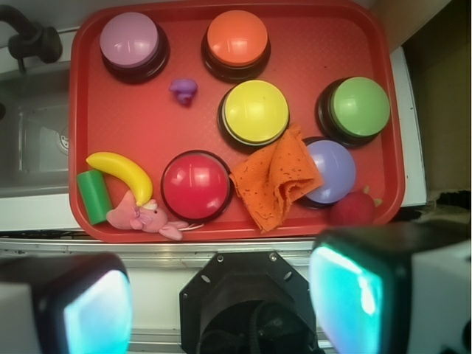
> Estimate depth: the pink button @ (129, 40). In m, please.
0.273
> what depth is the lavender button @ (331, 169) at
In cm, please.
26.8
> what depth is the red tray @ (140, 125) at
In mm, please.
301
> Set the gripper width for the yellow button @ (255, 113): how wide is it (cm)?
7.6
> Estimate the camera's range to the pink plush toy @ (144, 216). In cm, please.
26.9
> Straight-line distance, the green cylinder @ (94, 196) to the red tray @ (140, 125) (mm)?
102
